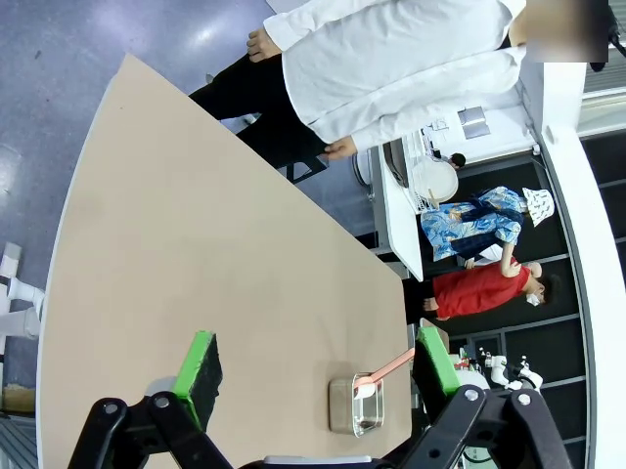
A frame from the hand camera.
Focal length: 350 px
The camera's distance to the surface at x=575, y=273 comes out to 3580 mm.
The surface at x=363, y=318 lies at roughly 873 mm from the camera.
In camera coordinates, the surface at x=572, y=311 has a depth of 3508 mm.
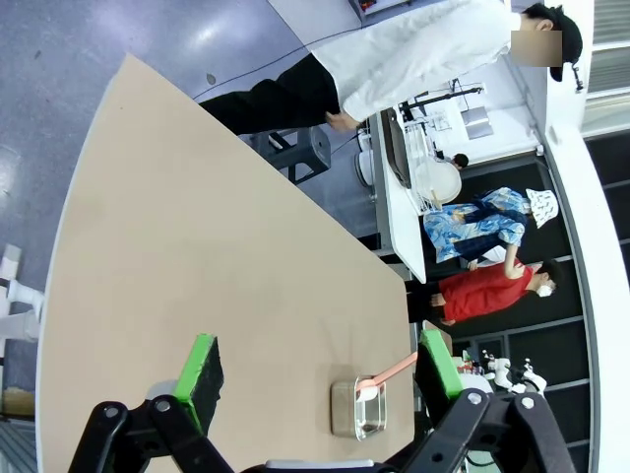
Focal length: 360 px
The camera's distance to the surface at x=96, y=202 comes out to 302 mm.
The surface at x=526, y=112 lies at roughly 4392 mm from the camera.
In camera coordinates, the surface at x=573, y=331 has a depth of 3461 mm.
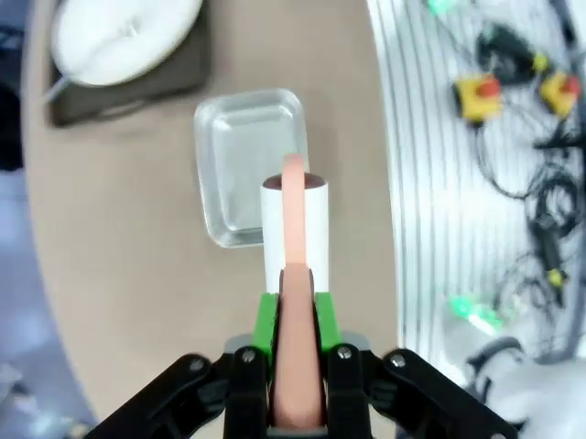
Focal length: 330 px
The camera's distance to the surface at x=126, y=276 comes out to 467 mm.
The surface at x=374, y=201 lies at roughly 446 mm from the camera.
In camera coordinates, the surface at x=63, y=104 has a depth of 417 mm.
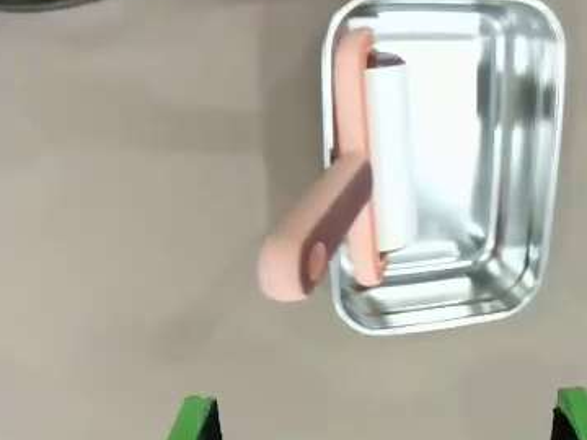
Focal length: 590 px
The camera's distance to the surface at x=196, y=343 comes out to 380 mm.
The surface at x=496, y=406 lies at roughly 430 mm from the camera.
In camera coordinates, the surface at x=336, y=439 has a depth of 422 mm.
